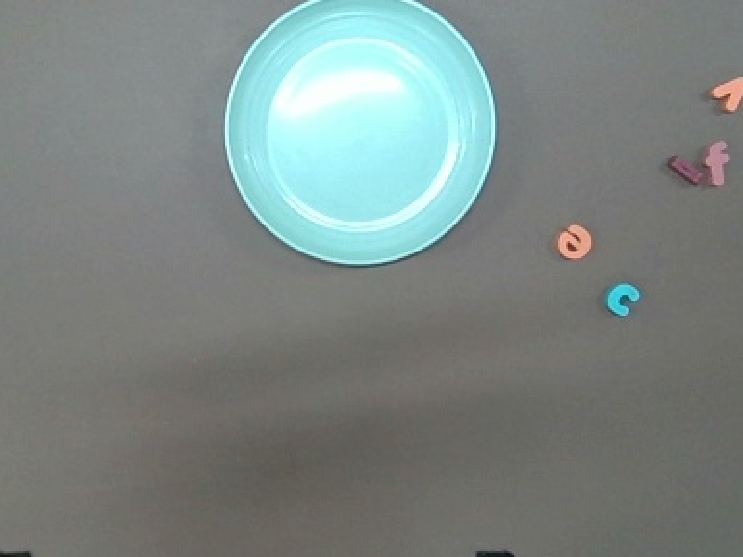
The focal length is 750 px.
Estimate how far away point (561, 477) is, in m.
0.604
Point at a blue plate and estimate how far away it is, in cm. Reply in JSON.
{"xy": [360, 112], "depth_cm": 56.0}
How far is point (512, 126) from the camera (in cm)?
56.8
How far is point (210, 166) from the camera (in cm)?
57.6
